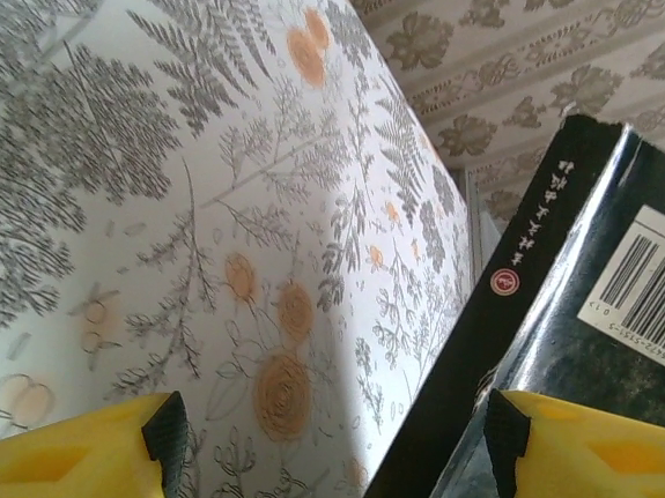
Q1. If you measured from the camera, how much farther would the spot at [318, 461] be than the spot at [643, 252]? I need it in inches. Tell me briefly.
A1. by 4.1 in

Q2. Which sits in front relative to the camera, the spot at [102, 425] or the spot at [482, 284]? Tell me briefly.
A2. Should be the spot at [102, 425].

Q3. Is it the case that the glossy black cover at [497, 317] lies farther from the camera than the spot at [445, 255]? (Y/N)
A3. N

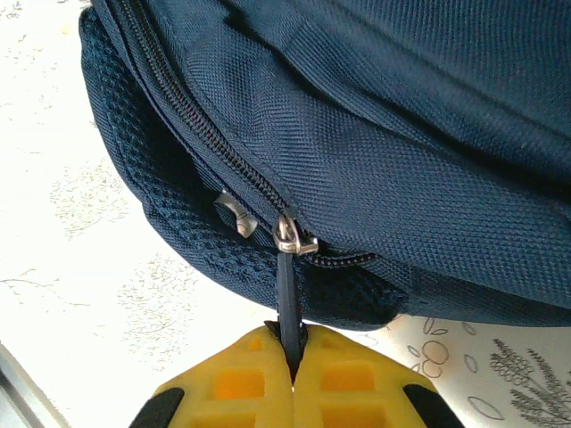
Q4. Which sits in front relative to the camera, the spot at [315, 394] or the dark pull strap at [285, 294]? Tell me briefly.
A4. Should be the spot at [315, 394].

